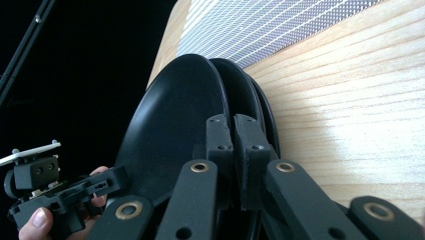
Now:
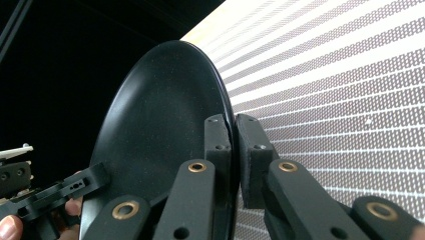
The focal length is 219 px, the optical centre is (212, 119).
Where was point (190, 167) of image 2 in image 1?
on the gripper
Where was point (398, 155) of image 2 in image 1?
out of view
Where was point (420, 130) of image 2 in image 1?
out of view
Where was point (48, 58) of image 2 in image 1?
[84, 21]
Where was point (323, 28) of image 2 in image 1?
out of view
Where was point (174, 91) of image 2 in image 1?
moved
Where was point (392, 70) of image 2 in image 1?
out of view
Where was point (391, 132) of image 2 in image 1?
out of view
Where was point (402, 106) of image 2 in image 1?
out of view
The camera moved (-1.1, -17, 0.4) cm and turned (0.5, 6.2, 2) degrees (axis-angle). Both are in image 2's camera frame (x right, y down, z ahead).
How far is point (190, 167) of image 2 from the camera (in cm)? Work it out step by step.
In image 1: it moves with the camera, so can't triangulate
Estimated depth ≈ 6.9 cm
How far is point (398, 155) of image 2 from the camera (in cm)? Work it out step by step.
In image 1: out of view, so can't triangulate
Estimated depth ≈ 12.8 cm
